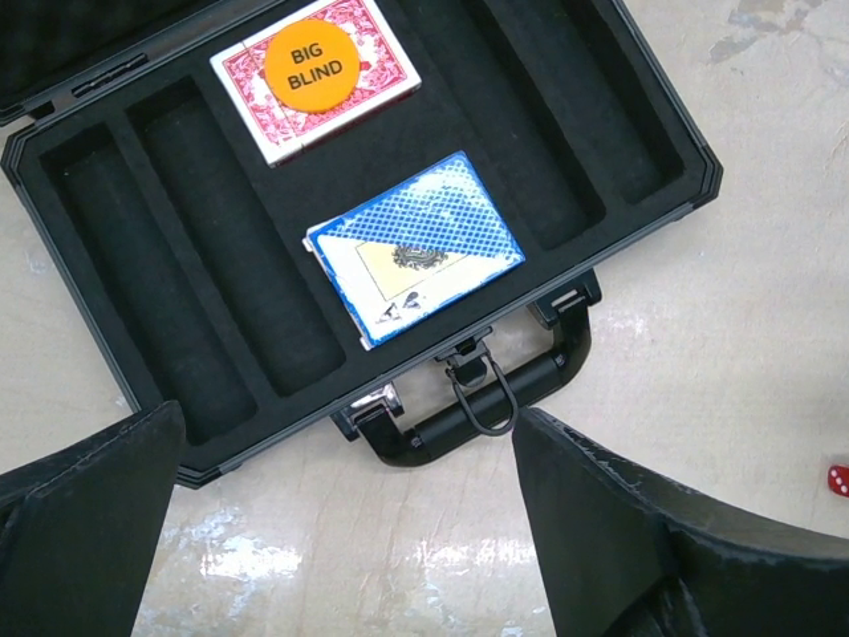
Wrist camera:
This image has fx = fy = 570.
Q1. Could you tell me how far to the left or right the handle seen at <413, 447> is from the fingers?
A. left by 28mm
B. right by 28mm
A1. B

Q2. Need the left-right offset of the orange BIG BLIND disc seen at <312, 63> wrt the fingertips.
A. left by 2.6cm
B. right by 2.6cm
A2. A

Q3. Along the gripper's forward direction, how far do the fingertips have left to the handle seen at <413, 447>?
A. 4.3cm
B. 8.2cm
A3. B

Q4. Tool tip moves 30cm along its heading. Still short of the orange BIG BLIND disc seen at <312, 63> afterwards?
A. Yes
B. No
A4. B

